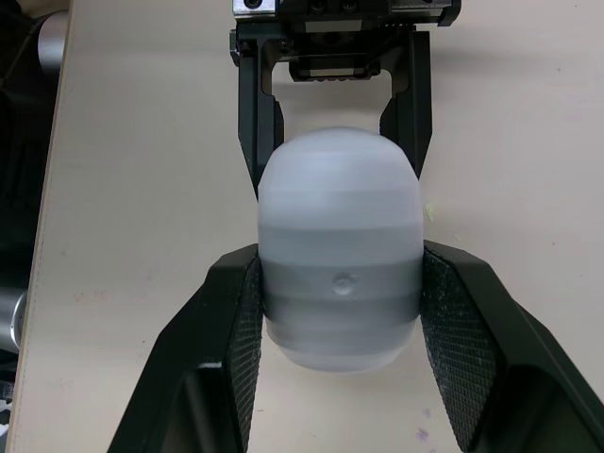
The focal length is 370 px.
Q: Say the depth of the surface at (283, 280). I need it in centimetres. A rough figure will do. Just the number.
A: 9
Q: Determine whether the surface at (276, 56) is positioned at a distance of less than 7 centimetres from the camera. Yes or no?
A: No
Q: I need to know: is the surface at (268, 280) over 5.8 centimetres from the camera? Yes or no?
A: Yes
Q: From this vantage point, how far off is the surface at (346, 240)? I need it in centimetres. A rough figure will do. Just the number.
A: 8
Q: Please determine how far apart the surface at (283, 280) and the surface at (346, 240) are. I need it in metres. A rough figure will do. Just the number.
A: 0.02
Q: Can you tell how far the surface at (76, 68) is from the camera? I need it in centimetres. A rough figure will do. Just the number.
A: 21
